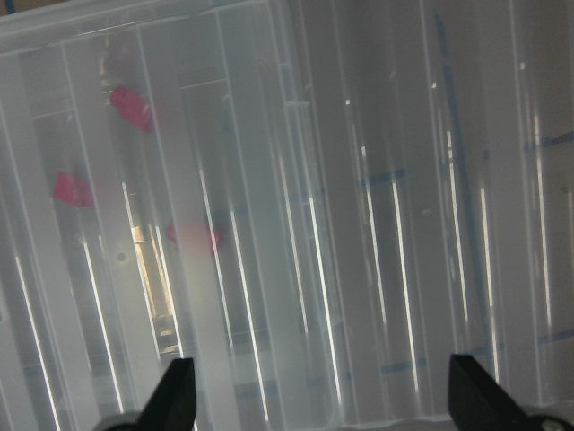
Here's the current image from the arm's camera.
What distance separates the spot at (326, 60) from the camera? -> 48 centimetres.
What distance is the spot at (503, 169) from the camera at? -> 49 centimetres.
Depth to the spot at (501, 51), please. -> 47 centimetres.
